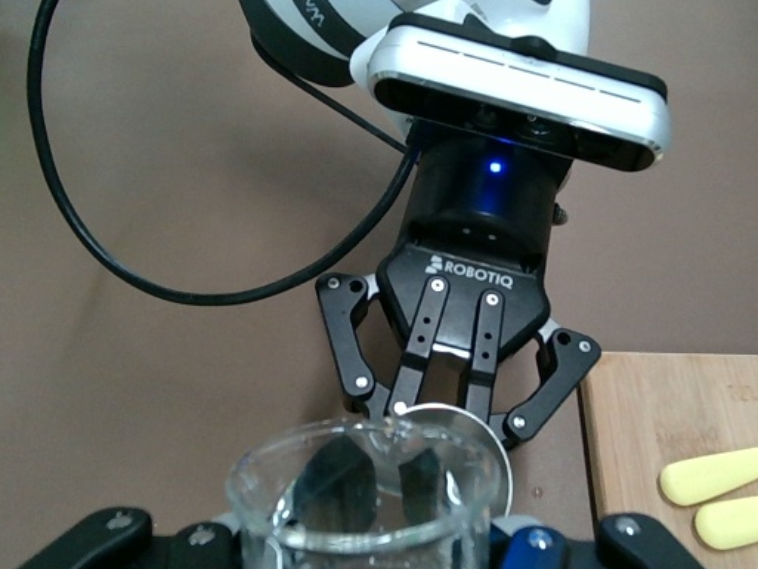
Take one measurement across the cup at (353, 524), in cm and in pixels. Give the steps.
Actual size: about 5.0 cm
Edge pixels: (240, 524), (488, 524)
Size in pixels = 488 - 240 = 248 px
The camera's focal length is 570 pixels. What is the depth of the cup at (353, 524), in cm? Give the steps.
Depth = focal length * actual size / size in pixels = 570 * 5.0 / 248 = 11.5 cm
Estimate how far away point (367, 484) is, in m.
0.15
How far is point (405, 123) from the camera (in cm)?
24.9
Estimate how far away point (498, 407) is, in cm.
35.2
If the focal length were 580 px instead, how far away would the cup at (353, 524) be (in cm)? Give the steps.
Depth = focal length * actual size / size in pixels = 580 * 5.0 / 248 = 11.7 cm
